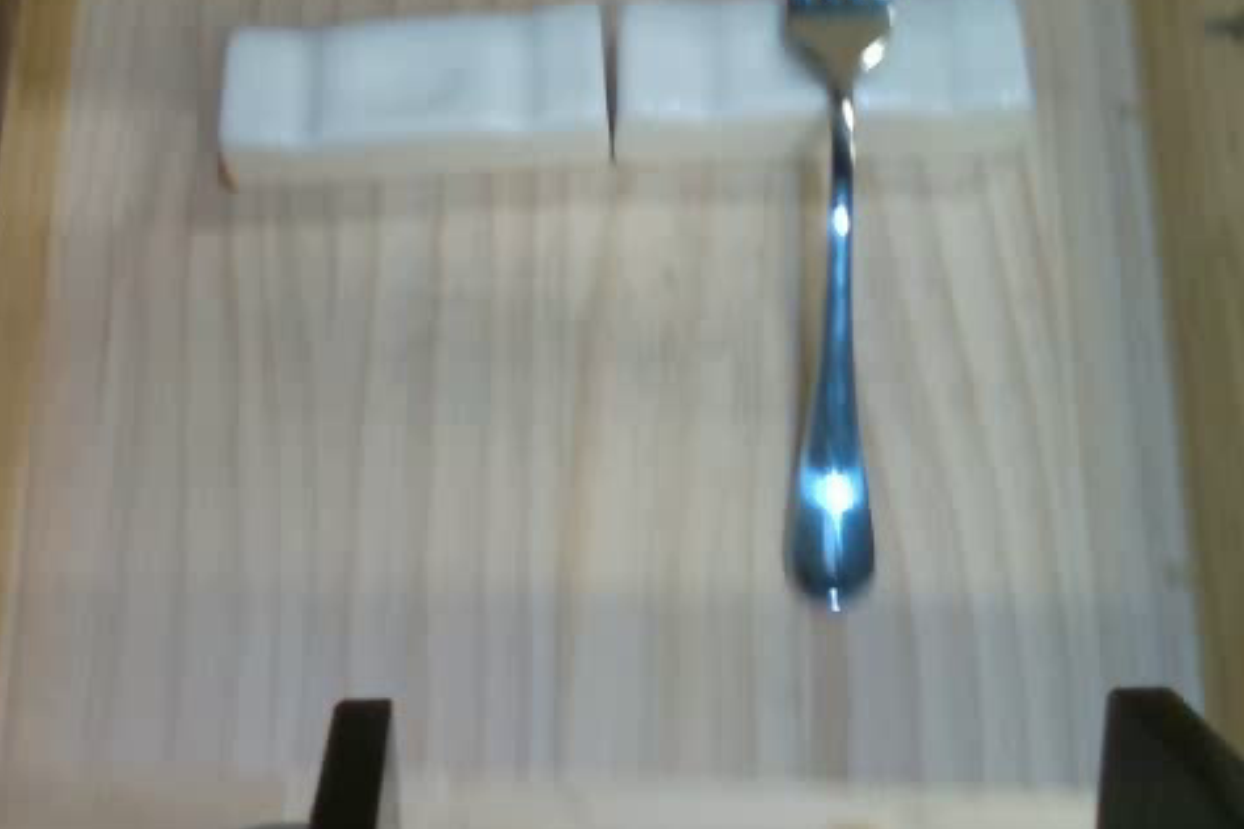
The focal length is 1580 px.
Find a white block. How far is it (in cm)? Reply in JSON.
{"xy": [486, 87], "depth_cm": 42.5}
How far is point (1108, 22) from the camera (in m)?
0.432
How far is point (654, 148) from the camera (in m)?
0.425
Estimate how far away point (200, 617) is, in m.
0.407
